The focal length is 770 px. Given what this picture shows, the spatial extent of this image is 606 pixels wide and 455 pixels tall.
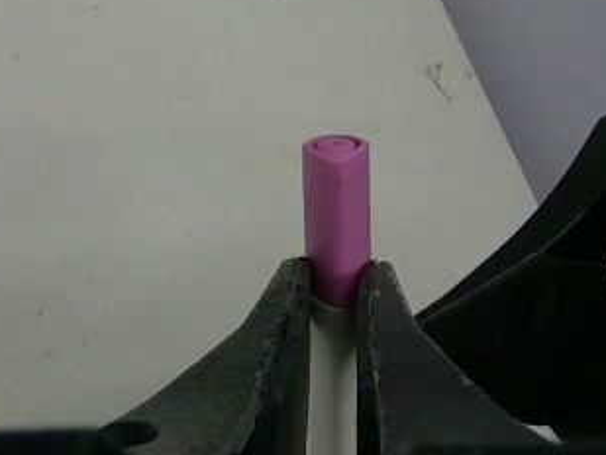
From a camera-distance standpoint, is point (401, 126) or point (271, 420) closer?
point (271, 420)

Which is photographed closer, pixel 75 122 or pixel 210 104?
pixel 75 122

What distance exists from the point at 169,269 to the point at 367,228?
0.972 ft

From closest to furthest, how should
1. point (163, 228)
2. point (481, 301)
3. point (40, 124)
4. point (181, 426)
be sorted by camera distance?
1. point (181, 426)
2. point (481, 301)
3. point (40, 124)
4. point (163, 228)

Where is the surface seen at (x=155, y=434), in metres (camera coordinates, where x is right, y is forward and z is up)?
(-0.014, 0.078, -0.020)

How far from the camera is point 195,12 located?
1.710 ft

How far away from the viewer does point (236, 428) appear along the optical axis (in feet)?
0.258

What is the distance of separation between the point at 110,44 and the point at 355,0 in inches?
11.65

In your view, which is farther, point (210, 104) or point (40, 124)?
point (210, 104)

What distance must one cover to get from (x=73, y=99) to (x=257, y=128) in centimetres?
13.3

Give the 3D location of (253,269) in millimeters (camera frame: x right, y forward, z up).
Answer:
(-28, 466, -24)

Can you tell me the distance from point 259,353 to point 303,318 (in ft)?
0.079

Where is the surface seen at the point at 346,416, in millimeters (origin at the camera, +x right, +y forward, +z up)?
(9, 150, -36)

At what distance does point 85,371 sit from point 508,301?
22.5cm

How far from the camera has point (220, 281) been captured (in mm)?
444

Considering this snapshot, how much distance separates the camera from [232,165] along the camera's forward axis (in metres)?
0.487

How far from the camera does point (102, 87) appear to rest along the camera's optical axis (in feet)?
1.445

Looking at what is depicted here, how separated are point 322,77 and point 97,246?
0.261m

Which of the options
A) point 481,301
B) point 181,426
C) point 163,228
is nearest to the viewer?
point 181,426

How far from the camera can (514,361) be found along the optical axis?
0.220 m

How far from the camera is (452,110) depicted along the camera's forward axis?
0.726m

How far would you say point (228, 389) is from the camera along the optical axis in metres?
0.090

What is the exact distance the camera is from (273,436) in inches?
3.53
